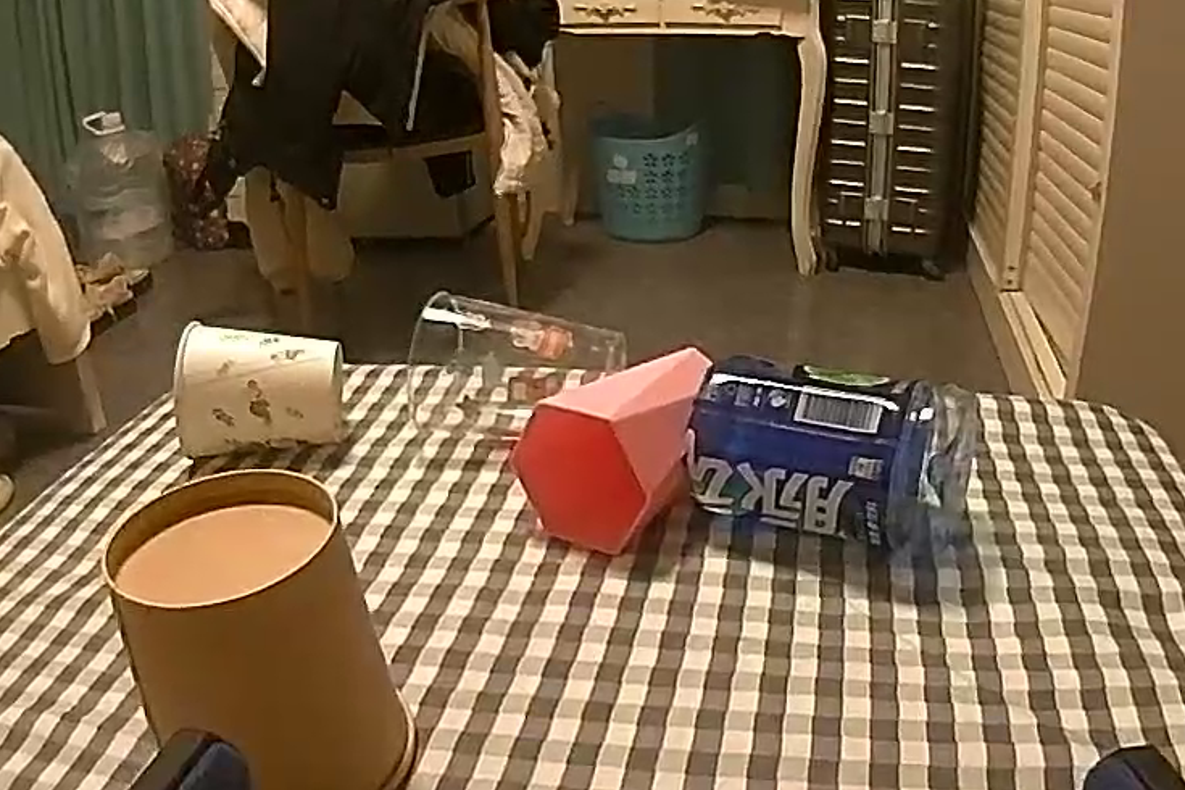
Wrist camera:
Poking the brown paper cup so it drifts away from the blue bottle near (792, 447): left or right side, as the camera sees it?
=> Right
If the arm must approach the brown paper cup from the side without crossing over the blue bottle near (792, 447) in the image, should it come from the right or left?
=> Left
